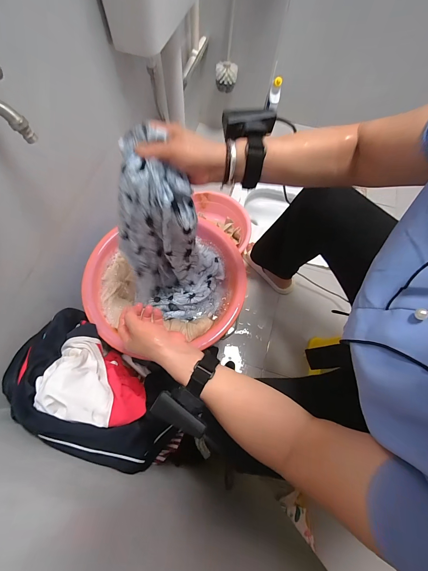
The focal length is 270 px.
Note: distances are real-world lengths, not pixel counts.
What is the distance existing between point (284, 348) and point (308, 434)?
1.780 feet

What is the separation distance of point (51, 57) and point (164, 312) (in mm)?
500

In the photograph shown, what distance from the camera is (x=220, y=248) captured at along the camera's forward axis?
643mm

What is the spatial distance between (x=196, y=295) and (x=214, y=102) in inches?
41.11

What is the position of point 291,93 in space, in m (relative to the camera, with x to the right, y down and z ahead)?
(0.350, -0.872, 1.206)

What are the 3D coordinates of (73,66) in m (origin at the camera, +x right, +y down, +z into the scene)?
(-0.258, -0.401, 0.486)

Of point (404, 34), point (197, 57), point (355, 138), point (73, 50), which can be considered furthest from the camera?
point (404, 34)

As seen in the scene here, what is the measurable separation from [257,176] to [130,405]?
1.371ft

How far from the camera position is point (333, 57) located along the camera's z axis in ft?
3.528

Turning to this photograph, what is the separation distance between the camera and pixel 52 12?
0.420 m

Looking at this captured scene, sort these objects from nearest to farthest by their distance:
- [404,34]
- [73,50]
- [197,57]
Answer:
[73,50] → [197,57] → [404,34]

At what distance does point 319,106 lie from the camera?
1.268 m

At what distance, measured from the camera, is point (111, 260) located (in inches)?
24.58

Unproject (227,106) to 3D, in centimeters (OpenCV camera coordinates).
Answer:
(6.3, -84.3, 124.9)

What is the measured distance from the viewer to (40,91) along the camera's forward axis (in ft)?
1.578

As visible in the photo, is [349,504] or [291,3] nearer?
[349,504]

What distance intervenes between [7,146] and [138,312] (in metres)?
0.313

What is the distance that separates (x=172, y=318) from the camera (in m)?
0.583

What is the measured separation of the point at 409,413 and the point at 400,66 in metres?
1.526

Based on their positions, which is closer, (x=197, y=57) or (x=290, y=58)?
(x=197, y=57)

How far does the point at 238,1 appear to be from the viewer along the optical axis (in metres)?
0.900

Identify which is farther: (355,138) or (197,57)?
(197,57)

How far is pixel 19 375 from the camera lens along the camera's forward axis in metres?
0.502
